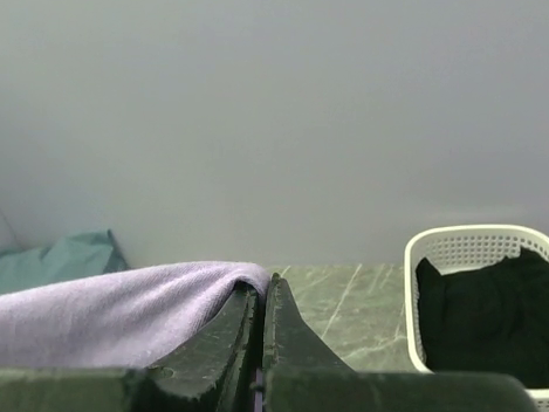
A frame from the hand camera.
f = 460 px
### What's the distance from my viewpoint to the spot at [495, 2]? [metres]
0.645

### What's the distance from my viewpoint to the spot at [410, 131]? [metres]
0.769

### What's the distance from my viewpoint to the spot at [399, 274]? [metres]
0.873

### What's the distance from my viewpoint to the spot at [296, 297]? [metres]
0.879

